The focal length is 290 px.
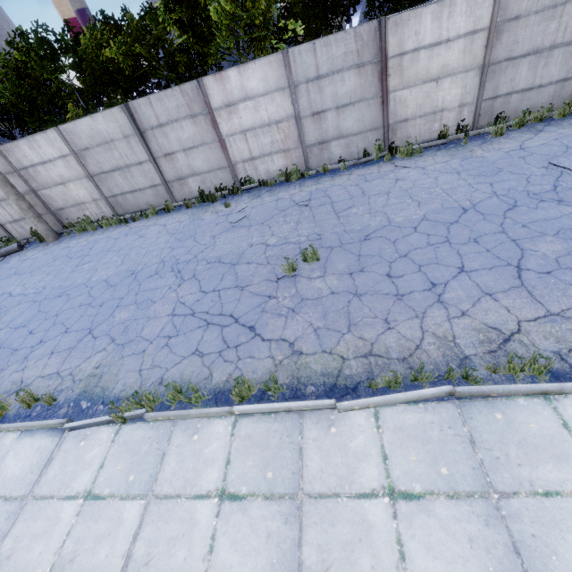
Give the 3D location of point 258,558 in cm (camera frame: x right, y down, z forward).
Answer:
(-28, 284, 299)

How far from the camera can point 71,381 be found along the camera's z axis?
570 centimetres

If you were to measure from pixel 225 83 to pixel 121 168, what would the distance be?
17.6ft

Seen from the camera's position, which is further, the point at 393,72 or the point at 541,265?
the point at 393,72

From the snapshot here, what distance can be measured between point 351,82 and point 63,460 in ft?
38.6

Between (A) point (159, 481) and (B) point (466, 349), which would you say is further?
(B) point (466, 349)

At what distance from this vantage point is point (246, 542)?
3.11 metres

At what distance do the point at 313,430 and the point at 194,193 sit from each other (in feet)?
35.5

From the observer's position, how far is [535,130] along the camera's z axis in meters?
8.78

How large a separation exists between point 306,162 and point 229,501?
34.4 feet

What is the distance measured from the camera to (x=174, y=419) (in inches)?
176

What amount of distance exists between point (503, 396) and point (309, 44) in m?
10.2

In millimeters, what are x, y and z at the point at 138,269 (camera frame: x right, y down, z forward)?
(-4402, -495, 8562)

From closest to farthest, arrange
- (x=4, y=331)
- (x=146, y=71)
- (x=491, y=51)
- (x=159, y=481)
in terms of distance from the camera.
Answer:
(x=159, y=481)
(x=4, y=331)
(x=491, y=51)
(x=146, y=71)

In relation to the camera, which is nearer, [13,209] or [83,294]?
[83,294]

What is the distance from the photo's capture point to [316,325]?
515 cm

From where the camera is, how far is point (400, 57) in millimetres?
8578

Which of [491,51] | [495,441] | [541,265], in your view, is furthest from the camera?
[491,51]

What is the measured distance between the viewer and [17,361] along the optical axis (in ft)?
21.8

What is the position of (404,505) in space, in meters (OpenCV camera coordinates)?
(1.25, 2.31, 3.01)

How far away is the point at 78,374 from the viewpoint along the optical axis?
580 cm

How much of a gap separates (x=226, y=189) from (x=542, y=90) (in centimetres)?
1103

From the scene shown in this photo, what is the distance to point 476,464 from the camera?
10.2ft
